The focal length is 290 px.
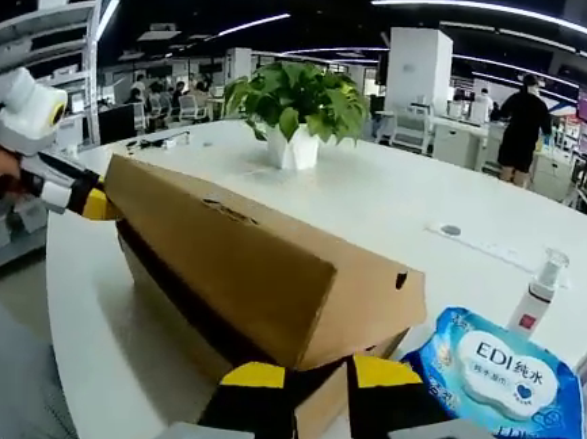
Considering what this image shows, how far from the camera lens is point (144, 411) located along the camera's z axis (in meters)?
0.175

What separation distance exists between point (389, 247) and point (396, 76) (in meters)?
5.565

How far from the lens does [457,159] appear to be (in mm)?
2640

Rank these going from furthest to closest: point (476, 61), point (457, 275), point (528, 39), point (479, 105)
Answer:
point (476, 61) > point (479, 105) > point (528, 39) > point (457, 275)

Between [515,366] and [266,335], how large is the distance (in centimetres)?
22.1

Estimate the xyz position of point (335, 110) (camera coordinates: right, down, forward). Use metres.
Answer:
(0.092, -0.250, 0.614)

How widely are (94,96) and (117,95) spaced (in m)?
5.061

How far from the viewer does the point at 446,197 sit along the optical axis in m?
0.623

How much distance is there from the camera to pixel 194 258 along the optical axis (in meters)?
0.132

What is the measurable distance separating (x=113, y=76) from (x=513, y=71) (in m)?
8.987

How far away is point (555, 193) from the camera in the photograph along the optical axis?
74.31 inches

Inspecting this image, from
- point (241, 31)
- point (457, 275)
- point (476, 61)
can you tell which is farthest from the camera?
point (241, 31)

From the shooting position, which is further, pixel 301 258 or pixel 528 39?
pixel 528 39

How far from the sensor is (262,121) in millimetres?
694

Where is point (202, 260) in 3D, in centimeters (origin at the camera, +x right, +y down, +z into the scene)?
(-4.2, 1.9, 12.8)

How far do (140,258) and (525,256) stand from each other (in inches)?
22.46

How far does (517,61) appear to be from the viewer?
3.916 metres

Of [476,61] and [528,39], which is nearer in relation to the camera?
[528,39]

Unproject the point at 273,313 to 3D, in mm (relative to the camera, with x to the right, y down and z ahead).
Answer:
(-8, 34, 99)

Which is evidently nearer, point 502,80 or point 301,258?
point 301,258

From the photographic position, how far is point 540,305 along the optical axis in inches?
7.02

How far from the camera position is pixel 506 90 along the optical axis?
177.53 inches

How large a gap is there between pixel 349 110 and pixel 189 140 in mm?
827
